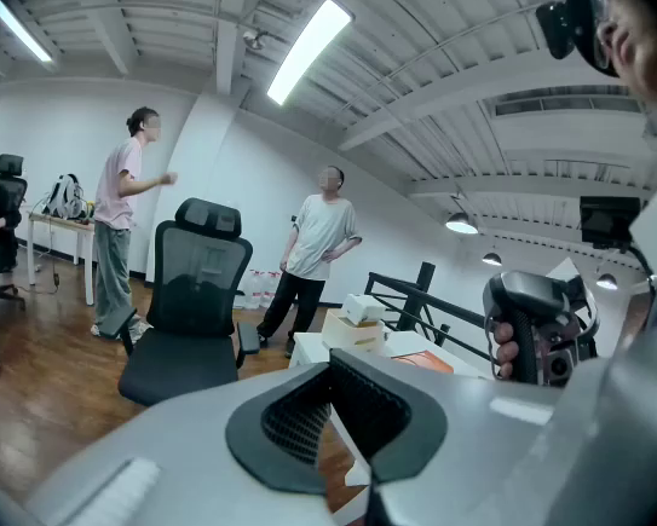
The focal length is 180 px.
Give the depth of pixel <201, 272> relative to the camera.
0.85m
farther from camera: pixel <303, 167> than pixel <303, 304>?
yes
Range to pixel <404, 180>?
3.38m
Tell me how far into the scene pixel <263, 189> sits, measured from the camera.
2.34m
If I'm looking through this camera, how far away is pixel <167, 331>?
0.77m
